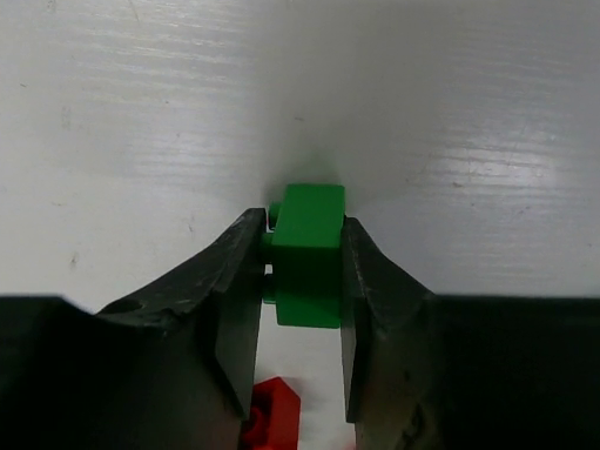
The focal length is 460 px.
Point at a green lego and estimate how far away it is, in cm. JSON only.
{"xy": [308, 250], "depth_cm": 12.5}
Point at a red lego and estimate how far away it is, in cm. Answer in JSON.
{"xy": [271, 415], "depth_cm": 19.1}
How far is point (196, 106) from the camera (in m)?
0.141
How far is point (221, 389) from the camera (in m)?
0.082
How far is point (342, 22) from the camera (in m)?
0.127
